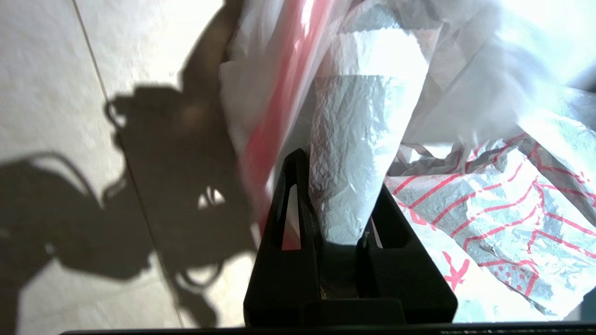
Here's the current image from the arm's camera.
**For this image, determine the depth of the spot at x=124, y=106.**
Roughly 14.1 inches.

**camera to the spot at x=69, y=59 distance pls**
Roughly 13.0 inches.

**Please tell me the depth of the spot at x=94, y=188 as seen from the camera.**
Roughly 14.5 inches.

